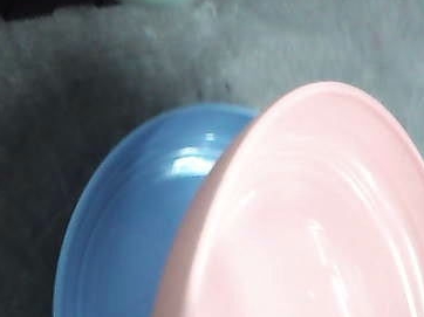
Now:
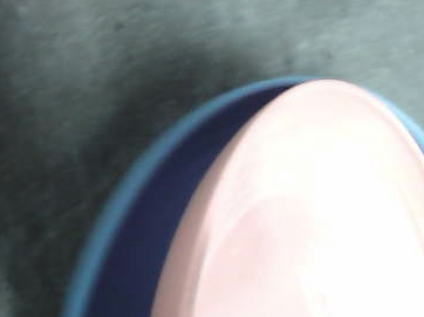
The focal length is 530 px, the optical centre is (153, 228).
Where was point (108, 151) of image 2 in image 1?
[81, 169]
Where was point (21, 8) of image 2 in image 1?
[12, 79]
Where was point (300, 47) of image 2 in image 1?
[206, 83]
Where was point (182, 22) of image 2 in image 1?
[121, 75]
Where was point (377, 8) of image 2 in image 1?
[260, 49]
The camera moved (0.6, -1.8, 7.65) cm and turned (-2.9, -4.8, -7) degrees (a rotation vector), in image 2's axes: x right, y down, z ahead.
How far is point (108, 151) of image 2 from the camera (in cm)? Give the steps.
In image 1: (81, 169)
Lens distortion: small
With the camera's turn undone = (81, 169) rotated by (2.9, 4.8, 7) degrees = (135, 137)
Parallax in x = 135 - 108 = 27 px
Pixels from centre = 135 - 153 = -18 px
Depth = (focal length * move right - pixels from centre * move ahead) / parallax = (530 * 0.6 - (-18) * 7.65) / 27 = (318 - (-137.7)) / 27 = 455.7 / 27 = 16.9 cm
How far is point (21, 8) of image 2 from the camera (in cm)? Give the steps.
In image 1: (12, 79)
Lens distortion: small
With the camera's turn undone = (12, 79) rotated by (2.9, 4.8, 7) degrees = (77, 39)
Parallax in x = 77 - 21 = 56 px
Pixels from centre = 77 - 153 = -76 px
Depth = (focal length * move right - pixels from centre * move ahead) / parallax = (530 * 0.6 - (-76) * 7.65) / 56 = (318 - (-581.4)) / 56 = 899.4 / 56 = 16.1 cm
